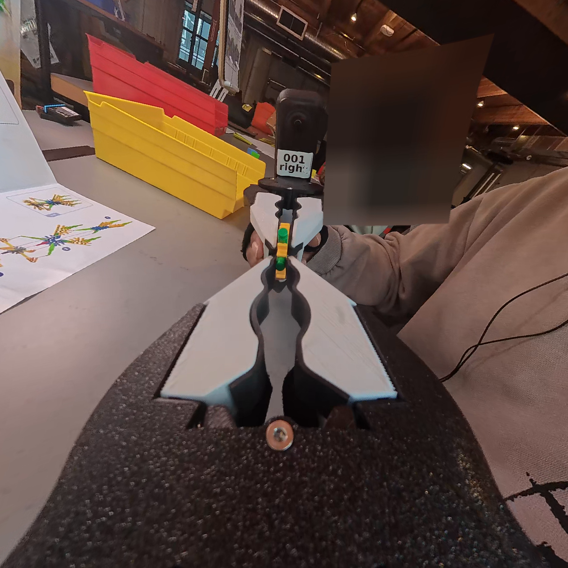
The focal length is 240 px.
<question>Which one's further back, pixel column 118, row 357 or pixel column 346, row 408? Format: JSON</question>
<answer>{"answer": "pixel column 118, row 357"}</answer>
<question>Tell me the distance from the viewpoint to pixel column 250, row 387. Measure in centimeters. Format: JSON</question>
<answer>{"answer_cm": 7}</answer>
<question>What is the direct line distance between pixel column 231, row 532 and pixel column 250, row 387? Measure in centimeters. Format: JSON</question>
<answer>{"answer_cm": 3}</answer>
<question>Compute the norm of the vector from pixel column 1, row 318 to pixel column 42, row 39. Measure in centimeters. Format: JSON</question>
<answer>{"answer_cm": 238}</answer>
